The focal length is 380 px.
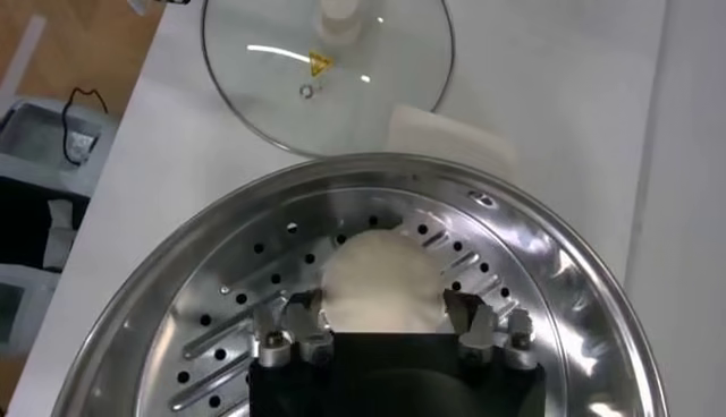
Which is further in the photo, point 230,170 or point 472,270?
point 230,170

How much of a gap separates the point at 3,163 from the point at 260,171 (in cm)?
81.5

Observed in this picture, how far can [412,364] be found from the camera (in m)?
0.149

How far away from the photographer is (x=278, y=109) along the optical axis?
410 mm

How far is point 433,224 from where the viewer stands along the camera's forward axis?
0.273 m

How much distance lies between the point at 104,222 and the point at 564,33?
1.981 ft

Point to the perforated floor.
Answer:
(261,283)

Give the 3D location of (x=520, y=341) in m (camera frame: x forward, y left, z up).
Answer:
(0.154, -0.064, -0.052)

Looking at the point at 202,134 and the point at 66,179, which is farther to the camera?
the point at 66,179

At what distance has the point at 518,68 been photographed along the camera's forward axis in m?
0.483

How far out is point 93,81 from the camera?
3.666ft

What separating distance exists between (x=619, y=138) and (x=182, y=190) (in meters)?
0.544

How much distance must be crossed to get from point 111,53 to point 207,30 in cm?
99.2

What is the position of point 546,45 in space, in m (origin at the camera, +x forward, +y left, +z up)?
(0.494, -0.240, 0.227)

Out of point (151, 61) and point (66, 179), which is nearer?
point (151, 61)

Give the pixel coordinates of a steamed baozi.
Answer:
(383, 281)

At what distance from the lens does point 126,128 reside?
388 mm

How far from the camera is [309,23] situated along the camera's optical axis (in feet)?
1.402

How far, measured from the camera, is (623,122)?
1.622 ft
